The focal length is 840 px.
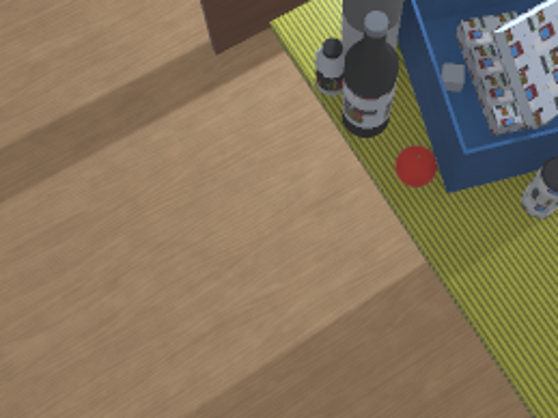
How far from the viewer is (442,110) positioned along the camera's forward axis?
1160 millimetres

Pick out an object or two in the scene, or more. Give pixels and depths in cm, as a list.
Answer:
- can (550, 186): 112.3 cm
- bottle (330, 67): 123.8 cm

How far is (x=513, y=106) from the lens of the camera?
4.094 feet

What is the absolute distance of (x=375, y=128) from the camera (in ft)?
4.16

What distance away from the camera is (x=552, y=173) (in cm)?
112.6

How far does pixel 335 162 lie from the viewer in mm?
1962

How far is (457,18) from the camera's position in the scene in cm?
135.0

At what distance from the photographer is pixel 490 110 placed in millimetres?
1258

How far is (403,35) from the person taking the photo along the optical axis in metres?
1.29
